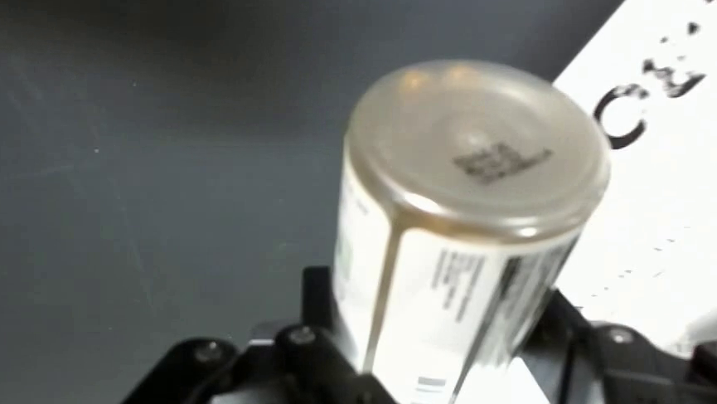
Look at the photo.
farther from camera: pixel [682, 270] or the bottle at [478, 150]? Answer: pixel [682, 270]
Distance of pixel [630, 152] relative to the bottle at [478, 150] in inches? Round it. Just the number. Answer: 8
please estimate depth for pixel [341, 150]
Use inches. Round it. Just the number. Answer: 12
